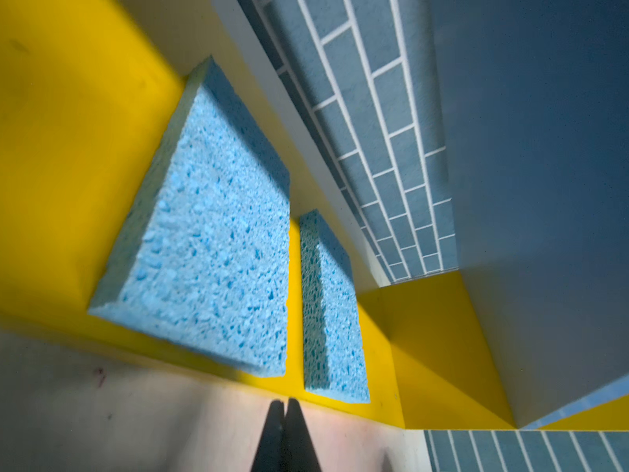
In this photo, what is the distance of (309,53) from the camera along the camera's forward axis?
335 mm

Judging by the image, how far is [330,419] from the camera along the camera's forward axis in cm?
19.0

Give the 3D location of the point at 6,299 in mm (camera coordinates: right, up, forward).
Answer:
(-65, -12, 47)

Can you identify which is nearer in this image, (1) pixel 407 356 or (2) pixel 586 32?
(2) pixel 586 32

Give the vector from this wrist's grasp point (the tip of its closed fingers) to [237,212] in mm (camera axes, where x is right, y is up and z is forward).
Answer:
(-21, 67, 22)

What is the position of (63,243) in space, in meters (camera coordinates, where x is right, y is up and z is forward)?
(-0.064, -0.002, 0.060)

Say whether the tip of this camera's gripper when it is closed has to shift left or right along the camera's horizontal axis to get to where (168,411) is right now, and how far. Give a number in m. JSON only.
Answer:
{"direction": "left", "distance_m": 0.038}

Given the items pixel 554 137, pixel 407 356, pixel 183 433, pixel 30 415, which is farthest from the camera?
pixel 407 356

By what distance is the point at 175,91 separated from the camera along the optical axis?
117mm

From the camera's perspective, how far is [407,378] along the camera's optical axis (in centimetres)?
38.3

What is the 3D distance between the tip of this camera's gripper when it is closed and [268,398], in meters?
0.051

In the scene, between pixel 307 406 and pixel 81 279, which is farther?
pixel 307 406

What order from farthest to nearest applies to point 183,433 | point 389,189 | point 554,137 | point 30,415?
point 389,189, point 554,137, point 183,433, point 30,415

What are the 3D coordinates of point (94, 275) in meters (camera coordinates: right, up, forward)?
(-0.060, -0.010, 0.064)

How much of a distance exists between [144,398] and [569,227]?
167 mm

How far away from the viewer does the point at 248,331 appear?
95mm

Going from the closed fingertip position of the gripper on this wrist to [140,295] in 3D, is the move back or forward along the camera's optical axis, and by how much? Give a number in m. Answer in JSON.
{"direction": "back", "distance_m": 0.028}

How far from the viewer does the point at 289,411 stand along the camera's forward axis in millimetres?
81

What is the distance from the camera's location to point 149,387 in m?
0.078

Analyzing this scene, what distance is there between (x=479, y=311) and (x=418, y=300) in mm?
88

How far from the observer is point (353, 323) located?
0.212 meters

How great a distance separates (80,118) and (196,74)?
0.065m

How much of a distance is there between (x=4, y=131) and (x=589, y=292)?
194 millimetres

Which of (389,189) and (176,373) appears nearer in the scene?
(176,373)

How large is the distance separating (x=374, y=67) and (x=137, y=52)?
31.4cm

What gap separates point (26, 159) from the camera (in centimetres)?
5.8
